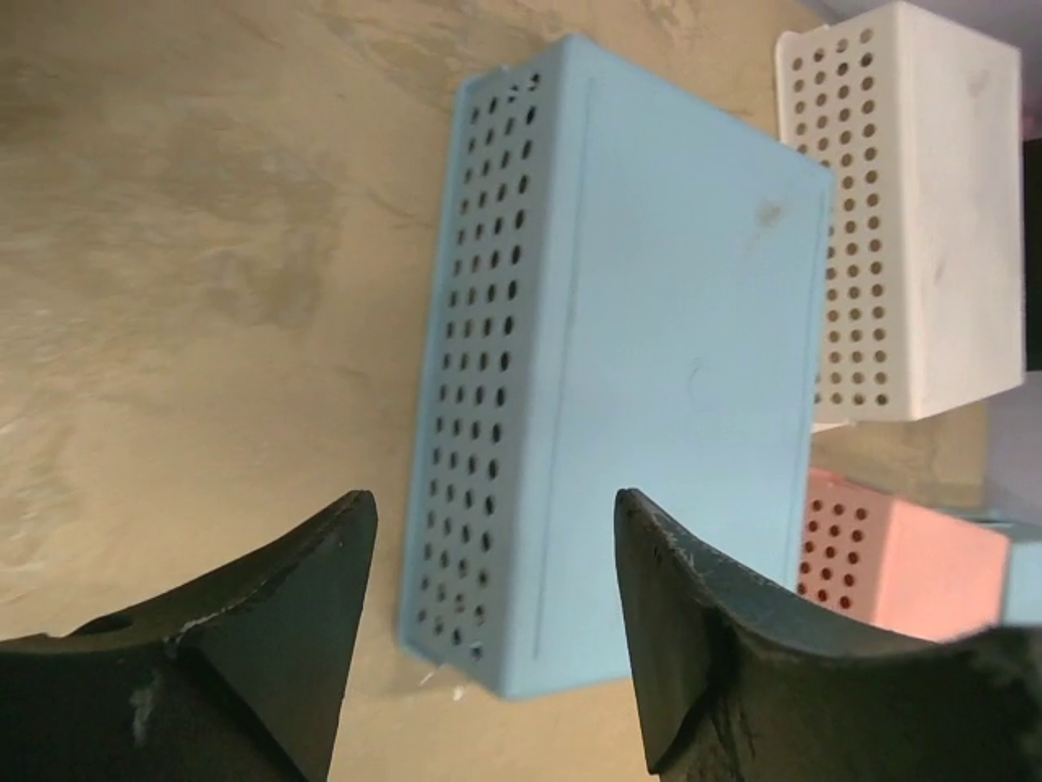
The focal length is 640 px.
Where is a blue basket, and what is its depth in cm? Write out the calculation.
Position in the image: (624, 334)
Opposite edges: (587, 683), (651, 76)
Size in the image = √((651 - 587)² + (683 - 76)²) = 610 px
Real size ≈ 25.9 cm
Depth = focal length × real size / size in the image = 640 × 25.9 / 610 = 27.2 cm
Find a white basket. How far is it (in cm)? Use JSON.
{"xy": [896, 96], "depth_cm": 39.5}
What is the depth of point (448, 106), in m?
0.310
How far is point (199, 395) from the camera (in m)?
0.255
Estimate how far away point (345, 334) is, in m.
0.287
